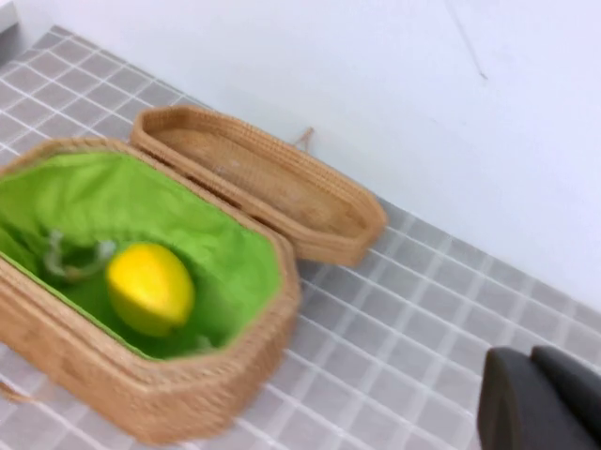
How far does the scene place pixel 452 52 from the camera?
1.675ft

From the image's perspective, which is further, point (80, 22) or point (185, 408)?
point (80, 22)

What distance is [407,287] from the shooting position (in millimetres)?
574

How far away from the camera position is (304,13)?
568 millimetres

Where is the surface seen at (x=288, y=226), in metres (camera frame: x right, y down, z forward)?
(-0.009, -0.009, 0.492)

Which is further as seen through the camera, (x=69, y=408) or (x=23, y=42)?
(x=23, y=42)

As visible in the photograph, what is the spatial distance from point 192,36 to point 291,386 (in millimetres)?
420

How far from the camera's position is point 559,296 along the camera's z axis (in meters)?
0.601

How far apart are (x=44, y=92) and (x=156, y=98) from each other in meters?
0.130

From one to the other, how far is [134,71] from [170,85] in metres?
0.052

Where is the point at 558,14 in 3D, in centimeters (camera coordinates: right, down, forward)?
(20.2, -17.4, 44.6)

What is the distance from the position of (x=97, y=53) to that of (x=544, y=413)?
30.66 inches

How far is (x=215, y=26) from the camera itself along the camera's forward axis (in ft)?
2.095

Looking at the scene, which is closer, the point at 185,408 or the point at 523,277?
the point at 185,408

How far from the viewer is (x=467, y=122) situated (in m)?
0.545

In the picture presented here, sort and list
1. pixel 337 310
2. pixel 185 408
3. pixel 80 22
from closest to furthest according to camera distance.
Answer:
pixel 185 408 → pixel 337 310 → pixel 80 22

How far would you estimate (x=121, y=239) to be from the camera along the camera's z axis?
51.8 centimetres

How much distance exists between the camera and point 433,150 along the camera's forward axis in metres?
0.584

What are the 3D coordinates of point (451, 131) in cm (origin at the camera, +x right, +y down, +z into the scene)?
(14.9, -10.4, 56.0)

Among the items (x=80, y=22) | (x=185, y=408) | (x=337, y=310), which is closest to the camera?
(x=185, y=408)

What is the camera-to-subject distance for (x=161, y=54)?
0.714 metres

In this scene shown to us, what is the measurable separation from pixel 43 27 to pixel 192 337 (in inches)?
20.55

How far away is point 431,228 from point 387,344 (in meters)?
0.167
